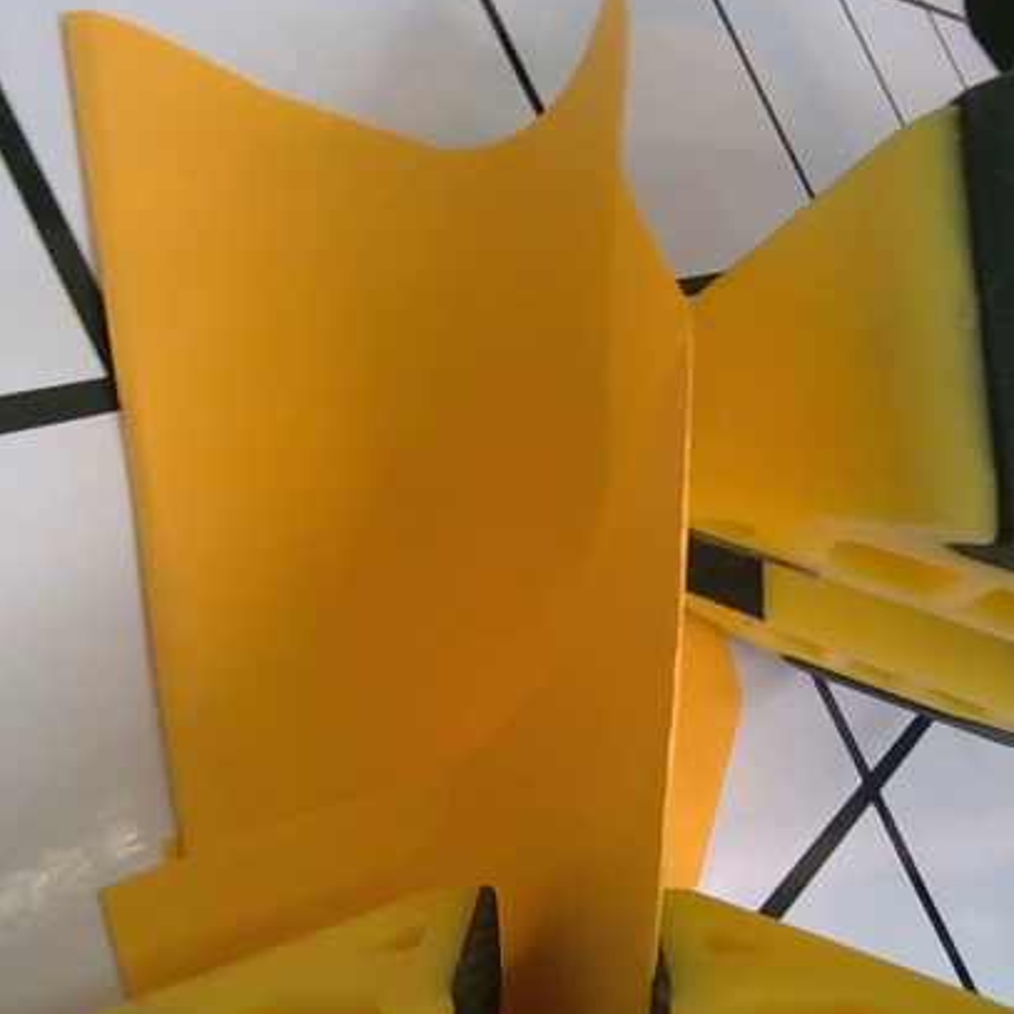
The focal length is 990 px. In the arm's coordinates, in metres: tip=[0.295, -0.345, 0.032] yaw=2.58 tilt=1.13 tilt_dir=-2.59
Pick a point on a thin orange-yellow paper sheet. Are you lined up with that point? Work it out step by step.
Thin orange-yellow paper sheet: pixel (402, 357)
Spot straight below the gripper: (565, 932)
Gap right in the picture ≈ -0.012 m
Gap up in the picture ≈ 0.075 m
Picture right, in the arm's axes = (cos(yaw), sin(yaw)) = (cos(2.58), sin(2.58)) = (-0.846, 0.533)
Picture up, in the arm's axes = (-sin(yaw), cos(yaw)) = (-0.533, -0.846)
Move = gap right · picture right + gap up · picture up = -0.012 · (-0.846, 0.533) + 0.075 · (-0.533, -0.846) = (-0.030, -0.070) m
Target = tip + move = (0.295, -0.345) + (-0.030, -0.070) = (0.265, -0.415) m
Length of the move = √((-0.030)² + (-0.070)²) = 0.076 m
Lined up (within 0.02 m)? 0.076 ≥ 0.02, so no
